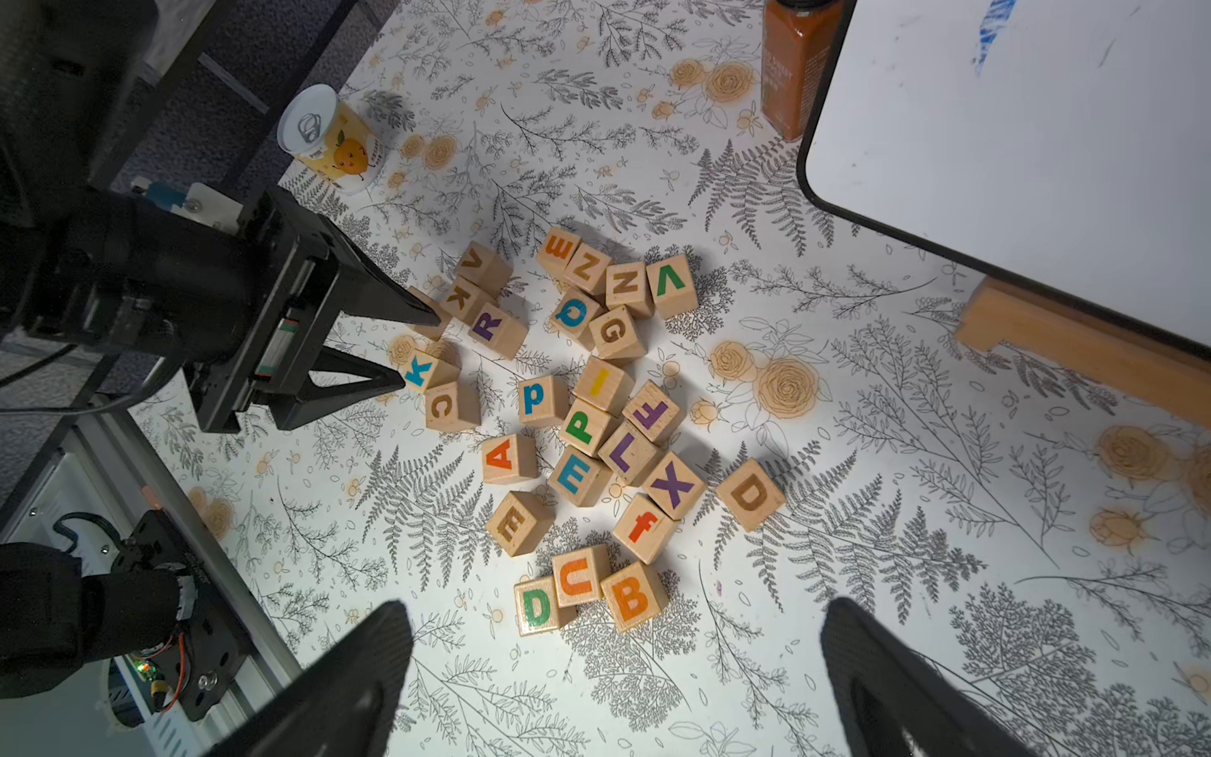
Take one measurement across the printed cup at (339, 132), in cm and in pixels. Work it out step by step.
Actual size ≈ 6.8 cm
Opposite edges: (307, 165), (357, 115)
Apparent size = √((357 − 307)² + (165 − 115)²) = 71 px
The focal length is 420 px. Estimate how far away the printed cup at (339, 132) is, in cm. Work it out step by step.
Depth = focal length × actual size / apparent size = 420 × 6.8 / 71 = 40.2 cm
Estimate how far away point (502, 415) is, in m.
0.347
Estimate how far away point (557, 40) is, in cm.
43.0
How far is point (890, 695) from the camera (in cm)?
7.5
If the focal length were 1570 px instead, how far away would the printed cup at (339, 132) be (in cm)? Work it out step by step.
Depth = focal length × actual size / apparent size = 1570 × 6.8 / 71 = 150.4 cm
